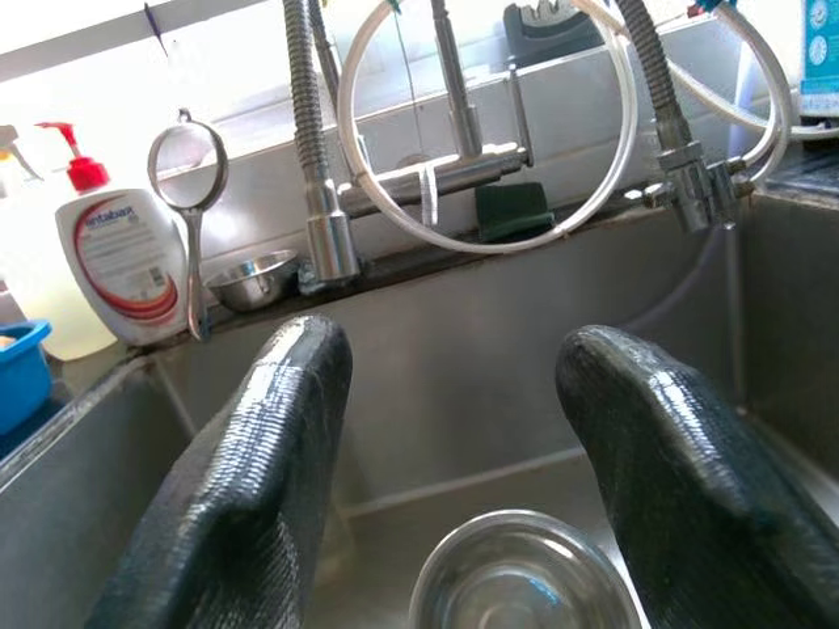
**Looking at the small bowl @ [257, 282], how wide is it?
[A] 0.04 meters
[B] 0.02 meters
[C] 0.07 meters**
C

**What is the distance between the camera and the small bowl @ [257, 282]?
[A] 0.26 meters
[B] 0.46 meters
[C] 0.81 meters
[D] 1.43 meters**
B

